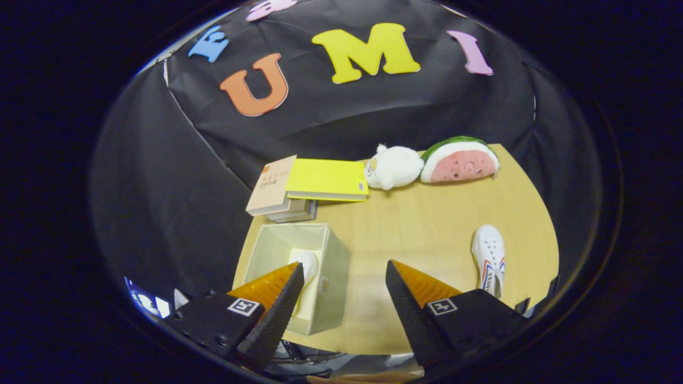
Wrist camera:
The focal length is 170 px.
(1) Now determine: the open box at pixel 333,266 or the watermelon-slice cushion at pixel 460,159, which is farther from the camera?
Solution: The watermelon-slice cushion.
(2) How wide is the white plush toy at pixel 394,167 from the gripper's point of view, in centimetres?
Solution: ~17.8 cm.
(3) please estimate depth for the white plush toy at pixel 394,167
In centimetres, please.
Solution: ~49.2 cm.
